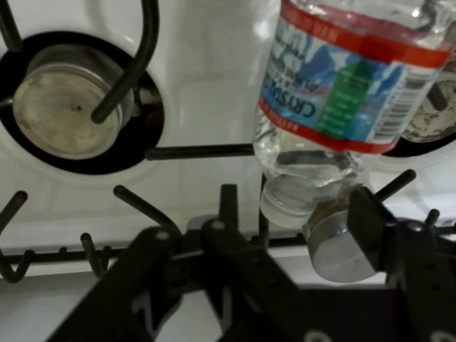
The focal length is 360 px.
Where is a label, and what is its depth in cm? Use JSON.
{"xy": [350, 79], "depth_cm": 12.1}
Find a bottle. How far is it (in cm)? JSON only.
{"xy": [365, 44], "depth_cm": 11.4}
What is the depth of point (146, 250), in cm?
10.9
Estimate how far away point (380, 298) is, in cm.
9.3
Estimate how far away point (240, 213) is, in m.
0.294
